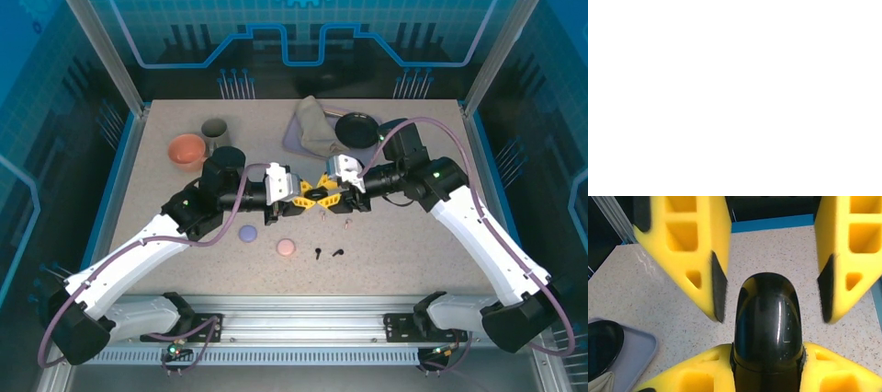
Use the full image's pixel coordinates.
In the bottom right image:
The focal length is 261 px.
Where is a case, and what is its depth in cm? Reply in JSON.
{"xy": [767, 354], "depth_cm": 6.7}
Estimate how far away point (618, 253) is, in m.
0.762
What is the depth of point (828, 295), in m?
0.087
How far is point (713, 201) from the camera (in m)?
0.090
